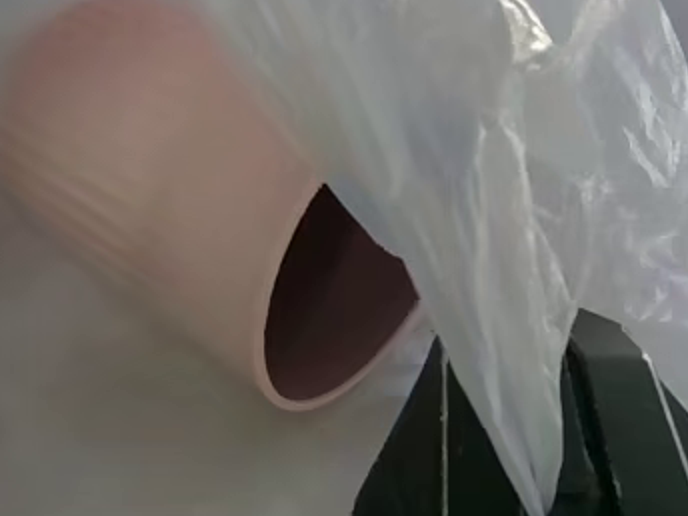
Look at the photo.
- real distance the surface at x=39, y=43 to the surface at x=347, y=371: 0.112 m
- sensor-to-pink paper cup @ x=187, y=189 distance: 0.169 m
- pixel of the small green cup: can't see any small green cup
